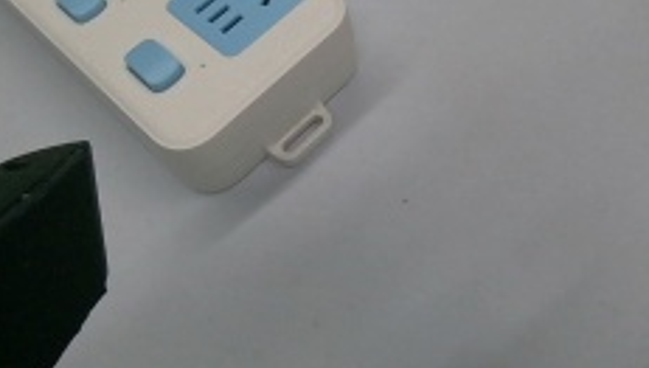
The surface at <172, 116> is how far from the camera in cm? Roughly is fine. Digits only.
17
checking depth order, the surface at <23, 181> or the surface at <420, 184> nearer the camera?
surface at <23, 181>
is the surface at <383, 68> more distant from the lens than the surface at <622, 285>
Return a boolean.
true
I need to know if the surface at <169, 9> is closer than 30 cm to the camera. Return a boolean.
true
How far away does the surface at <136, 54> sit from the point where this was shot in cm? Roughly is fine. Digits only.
18
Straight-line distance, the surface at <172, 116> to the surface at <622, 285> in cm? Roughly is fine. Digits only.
13
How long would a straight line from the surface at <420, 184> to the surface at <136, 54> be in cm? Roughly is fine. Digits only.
9
